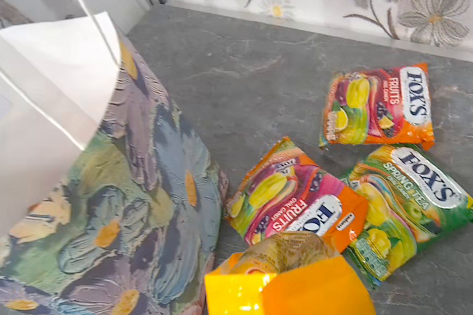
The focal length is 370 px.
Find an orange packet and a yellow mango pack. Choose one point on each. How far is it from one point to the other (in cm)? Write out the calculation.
Orange packet: at (378, 103), depth: about 46.9 cm
Yellow mango pack: at (276, 304), depth: about 9.3 cm
Gap across the image: about 16.6 cm
Depth gap = 46.9 - 9.3 = 37.6 cm
Straight-line distance = sqrt(gap across the image^2 + depth gap^2) = sqrt(16.6^2 + 37.6^2) = 41.1 cm
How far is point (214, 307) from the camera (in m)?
0.110
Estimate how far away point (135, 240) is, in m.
0.286
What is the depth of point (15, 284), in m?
0.285
